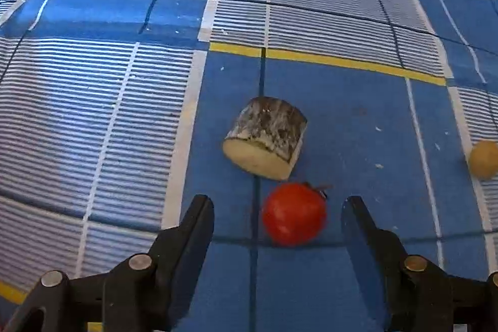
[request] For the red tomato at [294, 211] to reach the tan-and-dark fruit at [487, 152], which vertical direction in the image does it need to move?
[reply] up
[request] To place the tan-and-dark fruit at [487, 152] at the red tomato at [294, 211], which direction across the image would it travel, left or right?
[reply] left
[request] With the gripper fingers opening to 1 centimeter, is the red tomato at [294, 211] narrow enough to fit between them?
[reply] No.
